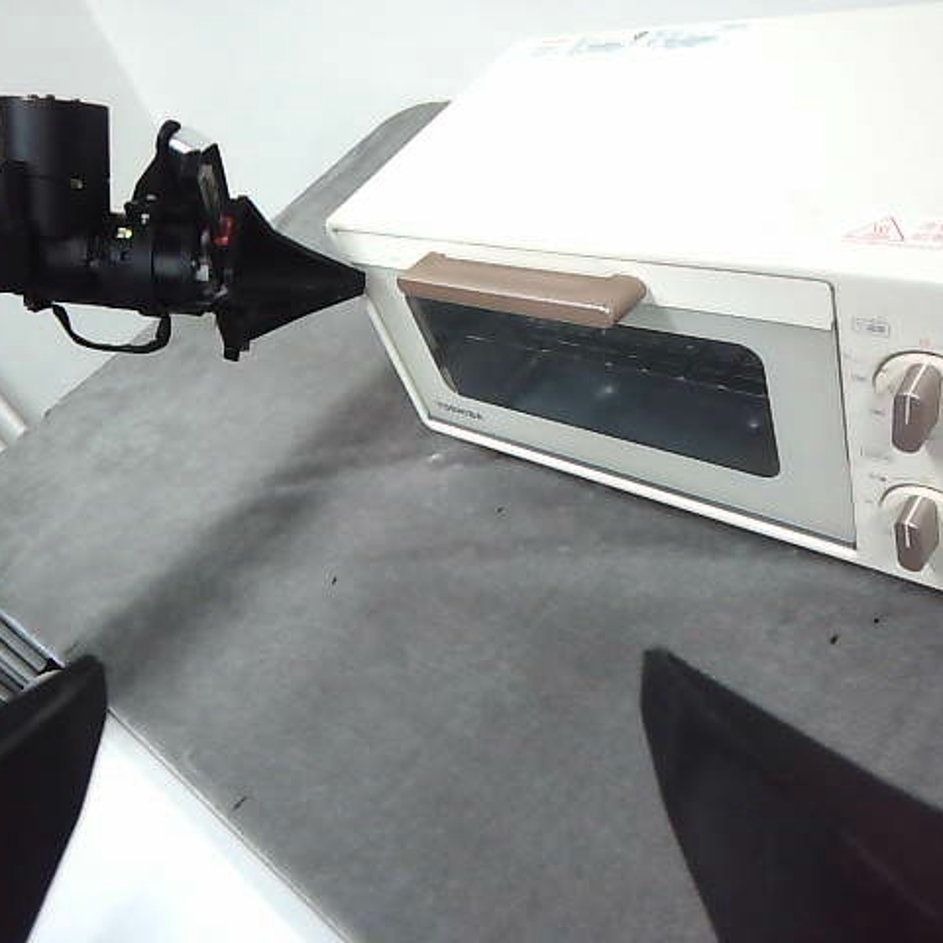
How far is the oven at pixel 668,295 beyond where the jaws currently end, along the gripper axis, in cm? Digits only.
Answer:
28.5
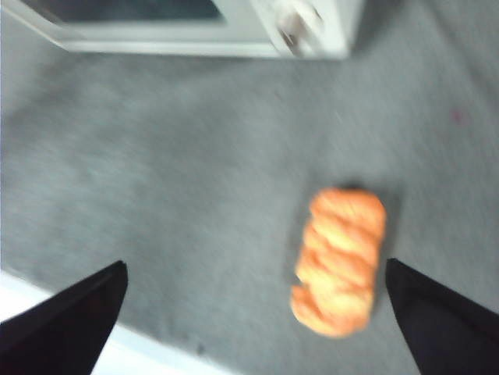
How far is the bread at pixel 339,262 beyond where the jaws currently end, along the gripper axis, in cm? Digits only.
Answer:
11.8
